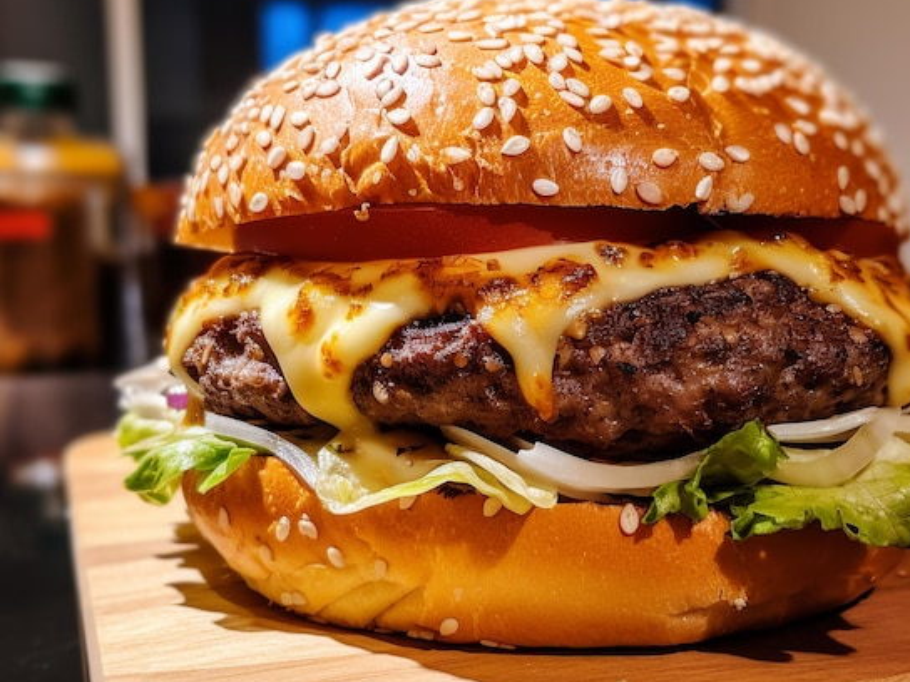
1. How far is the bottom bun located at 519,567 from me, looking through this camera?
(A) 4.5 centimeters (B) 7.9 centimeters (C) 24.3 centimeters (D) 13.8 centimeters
C
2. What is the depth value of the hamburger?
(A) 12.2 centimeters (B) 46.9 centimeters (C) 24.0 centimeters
C
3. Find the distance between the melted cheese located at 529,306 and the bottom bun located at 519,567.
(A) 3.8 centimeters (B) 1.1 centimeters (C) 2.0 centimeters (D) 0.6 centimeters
A
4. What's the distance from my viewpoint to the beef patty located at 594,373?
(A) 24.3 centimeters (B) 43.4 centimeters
A
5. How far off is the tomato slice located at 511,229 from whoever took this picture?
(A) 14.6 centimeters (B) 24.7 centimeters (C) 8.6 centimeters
B
